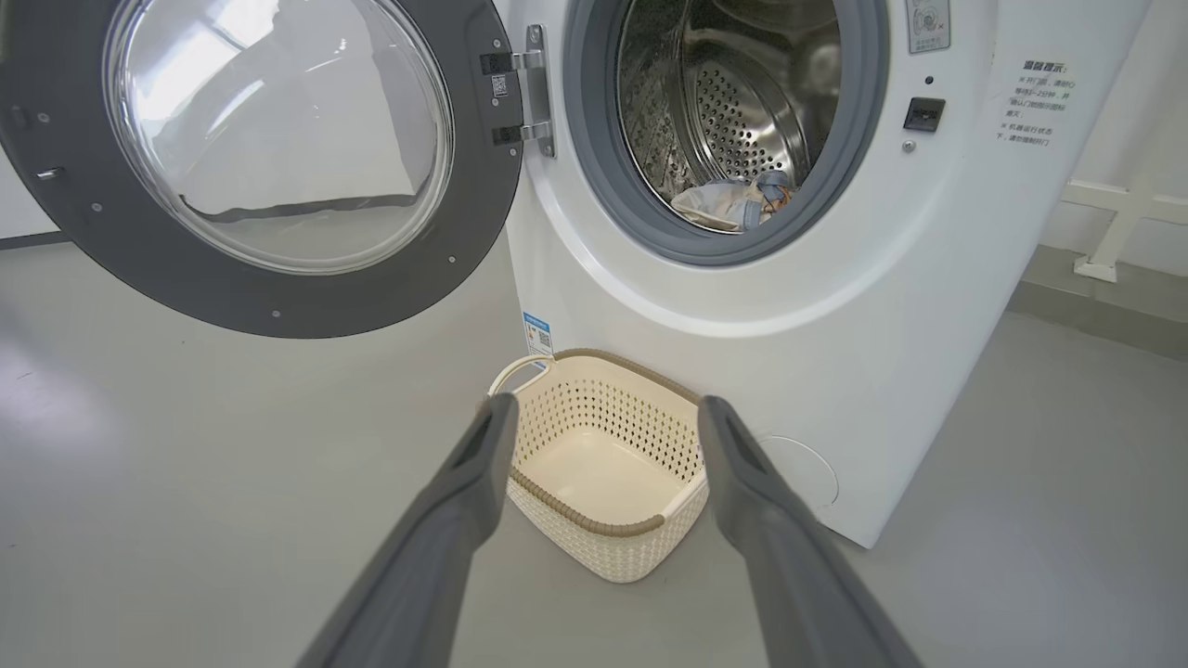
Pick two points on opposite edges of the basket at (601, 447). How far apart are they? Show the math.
True size ≈ 28.4 cm
Opposite edges: (587, 349), (620, 582)
Size in the image = √((620 - 587)² + (582 - 349)²) = 235 px
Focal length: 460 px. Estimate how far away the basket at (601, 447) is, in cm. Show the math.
Depth = focal length × true size / size in the image = 460 × 28.4 / 235 = 55.6 cm
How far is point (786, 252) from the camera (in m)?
0.415
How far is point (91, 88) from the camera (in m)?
0.332
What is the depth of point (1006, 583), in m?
0.462
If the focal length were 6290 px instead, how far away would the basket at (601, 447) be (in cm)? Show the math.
Depth = focal length × true size / size in the image = 6290 × 28.4 / 235 = 760.2 cm
